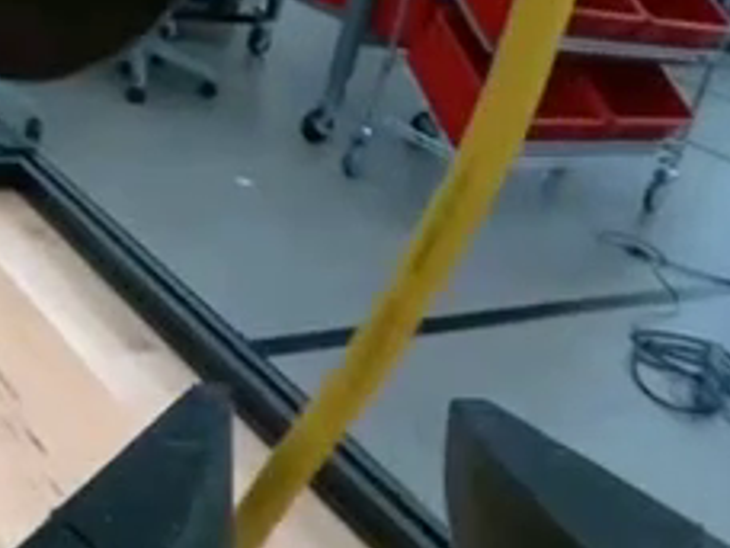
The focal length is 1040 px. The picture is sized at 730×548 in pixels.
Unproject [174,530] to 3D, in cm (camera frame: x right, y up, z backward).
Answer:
(-1.4, -1.8, -7.2)

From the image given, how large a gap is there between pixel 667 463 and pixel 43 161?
1.81m

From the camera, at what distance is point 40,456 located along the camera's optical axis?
425mm

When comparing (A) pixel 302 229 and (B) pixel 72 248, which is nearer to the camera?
(B) pixel 72 248

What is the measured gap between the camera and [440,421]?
2109mm

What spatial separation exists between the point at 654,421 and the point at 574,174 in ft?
5.83

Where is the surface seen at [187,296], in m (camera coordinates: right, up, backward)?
(-0.097, -0.012, -0.557)

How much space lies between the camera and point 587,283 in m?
3.02

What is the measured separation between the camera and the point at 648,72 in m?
3.61

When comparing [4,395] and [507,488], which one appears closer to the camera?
[507,488]

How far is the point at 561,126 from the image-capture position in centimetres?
331.3

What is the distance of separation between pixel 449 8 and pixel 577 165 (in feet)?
3.64

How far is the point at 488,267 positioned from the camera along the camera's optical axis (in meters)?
2.92

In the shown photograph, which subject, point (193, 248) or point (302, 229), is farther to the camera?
point (302, 229)

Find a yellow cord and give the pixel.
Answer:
(453,203)

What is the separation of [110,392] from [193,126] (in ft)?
9.77

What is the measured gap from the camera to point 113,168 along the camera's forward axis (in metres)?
2.88

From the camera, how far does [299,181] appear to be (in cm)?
318.1
